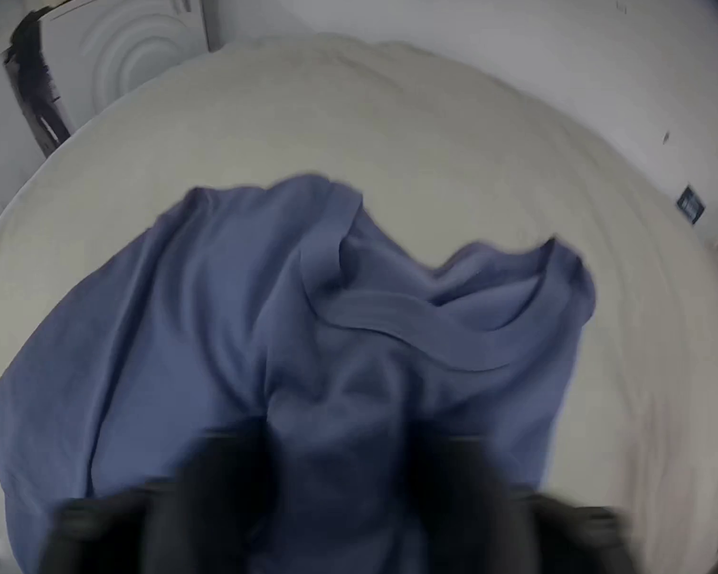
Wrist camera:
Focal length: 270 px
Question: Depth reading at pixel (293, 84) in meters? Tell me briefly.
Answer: Approximately 0.285 m.

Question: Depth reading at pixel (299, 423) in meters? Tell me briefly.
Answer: Approximately 0.114 m.

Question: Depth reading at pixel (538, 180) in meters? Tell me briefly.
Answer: Approximately 0.238 m.

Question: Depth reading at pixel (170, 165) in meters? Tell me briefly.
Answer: Approximately 0.180 m.

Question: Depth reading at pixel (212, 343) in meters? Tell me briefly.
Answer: Approximately 0.134 m.

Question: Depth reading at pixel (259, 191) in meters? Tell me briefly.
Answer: Approximately 0.194 m.

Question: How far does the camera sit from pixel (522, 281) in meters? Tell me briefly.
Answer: Approximately 0.171 m.

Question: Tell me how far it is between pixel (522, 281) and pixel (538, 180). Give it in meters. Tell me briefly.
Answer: It's about 0.153 m.

